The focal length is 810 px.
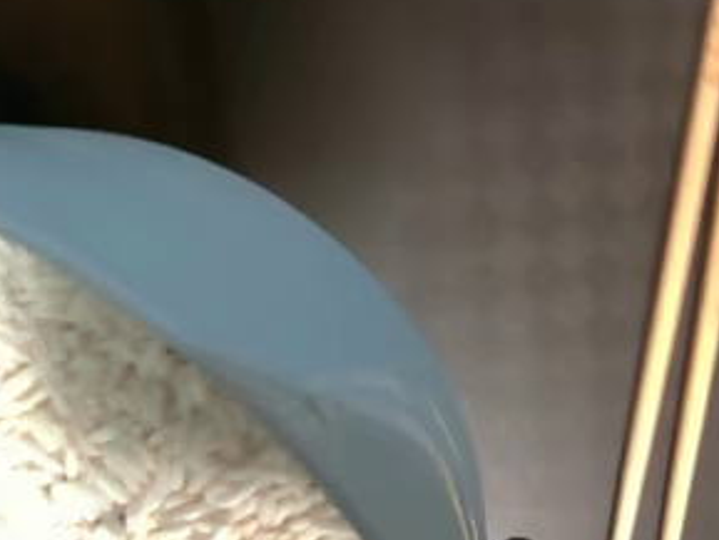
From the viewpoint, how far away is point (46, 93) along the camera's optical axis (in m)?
0.214

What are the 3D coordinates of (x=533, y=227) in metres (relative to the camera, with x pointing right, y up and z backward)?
(0.050, 0.012, -0.228)

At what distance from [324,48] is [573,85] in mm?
69

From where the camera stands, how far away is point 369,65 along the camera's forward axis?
21.7 centimetres

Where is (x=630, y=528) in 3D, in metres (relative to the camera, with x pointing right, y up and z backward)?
(0.087, -0.083, -0.247)

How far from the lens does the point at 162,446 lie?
4.63 inches

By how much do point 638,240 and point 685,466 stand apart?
3.00 inches

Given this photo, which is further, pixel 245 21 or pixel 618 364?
pixel 618 364

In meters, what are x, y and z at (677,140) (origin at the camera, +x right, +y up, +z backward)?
(0.092, 0.038, -0.225)

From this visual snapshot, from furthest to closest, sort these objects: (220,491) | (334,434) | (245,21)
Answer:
(245,21) → (220,491) → (334,434)

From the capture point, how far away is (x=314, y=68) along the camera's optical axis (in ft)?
0.709

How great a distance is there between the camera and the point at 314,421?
0.077 meters

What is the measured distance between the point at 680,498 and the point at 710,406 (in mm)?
32

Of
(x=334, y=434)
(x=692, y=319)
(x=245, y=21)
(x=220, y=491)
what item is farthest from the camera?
(x=692, y=319)

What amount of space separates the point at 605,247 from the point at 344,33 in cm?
9.4

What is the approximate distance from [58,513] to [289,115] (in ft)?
0.407

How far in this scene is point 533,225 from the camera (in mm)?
227

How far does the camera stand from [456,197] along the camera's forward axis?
225 mm

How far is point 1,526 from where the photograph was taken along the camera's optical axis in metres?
0.126

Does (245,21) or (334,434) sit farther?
(245,21)

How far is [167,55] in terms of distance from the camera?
213 mm

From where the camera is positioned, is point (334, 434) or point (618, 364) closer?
point (334, 434)
